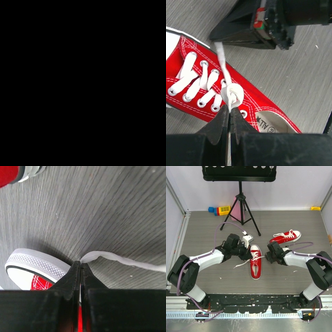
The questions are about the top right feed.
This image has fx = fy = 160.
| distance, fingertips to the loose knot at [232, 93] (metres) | 0.026 |
